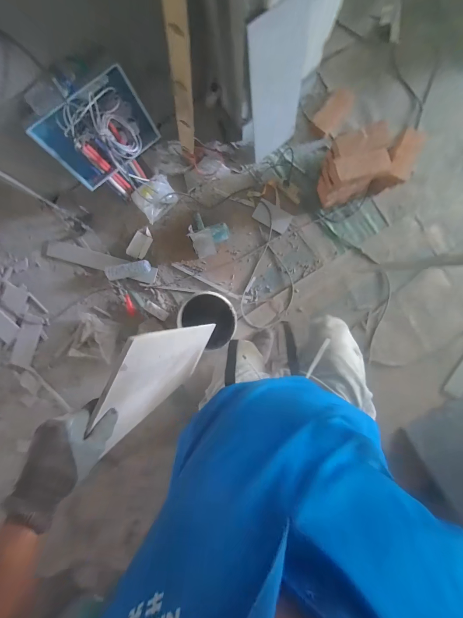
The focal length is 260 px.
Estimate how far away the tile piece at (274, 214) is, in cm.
134.9
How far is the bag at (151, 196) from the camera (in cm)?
129.7
